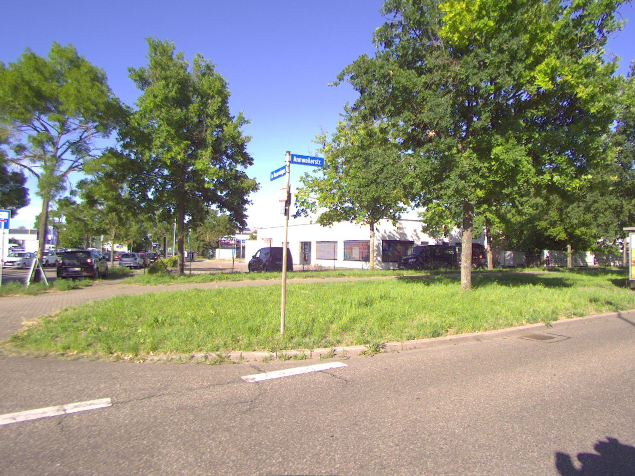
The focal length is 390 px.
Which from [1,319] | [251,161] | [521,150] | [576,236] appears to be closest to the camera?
[1,319]

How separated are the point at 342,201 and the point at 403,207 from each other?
3840 millimetres

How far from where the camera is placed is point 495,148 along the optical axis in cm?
997

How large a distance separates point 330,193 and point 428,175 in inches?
465

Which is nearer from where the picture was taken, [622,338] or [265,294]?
[622,338]

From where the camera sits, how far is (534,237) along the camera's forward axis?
136ft

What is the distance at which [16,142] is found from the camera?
49.6 ft

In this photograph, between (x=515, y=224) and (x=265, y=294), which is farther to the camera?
(x=515, y=224)

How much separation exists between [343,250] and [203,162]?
81.9ft

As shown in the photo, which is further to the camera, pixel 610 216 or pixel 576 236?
pixel 576 236

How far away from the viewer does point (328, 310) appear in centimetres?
854

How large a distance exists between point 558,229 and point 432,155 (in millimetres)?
30342

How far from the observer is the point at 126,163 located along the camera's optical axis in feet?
53.3

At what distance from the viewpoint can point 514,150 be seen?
9824 millimetres

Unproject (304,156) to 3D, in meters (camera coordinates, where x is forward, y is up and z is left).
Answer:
(6.34, 1.27, 0.22)

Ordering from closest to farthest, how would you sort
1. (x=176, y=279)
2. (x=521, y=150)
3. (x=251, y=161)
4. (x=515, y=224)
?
1. (x=521, y=150)
2. (x=176, y=279)
3. (x=251, y=161)
4. (x=515, y=224)

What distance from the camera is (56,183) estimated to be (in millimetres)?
12414

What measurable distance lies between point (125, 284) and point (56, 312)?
20.8 ft

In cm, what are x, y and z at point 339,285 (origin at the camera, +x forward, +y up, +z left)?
(1397, -161, -79)

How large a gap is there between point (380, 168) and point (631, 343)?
22.3ft

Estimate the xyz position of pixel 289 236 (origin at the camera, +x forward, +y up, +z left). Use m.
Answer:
(47.83, 0.15, 3.49)

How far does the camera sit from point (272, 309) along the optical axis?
8265 millimetres

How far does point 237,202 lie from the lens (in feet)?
62.4
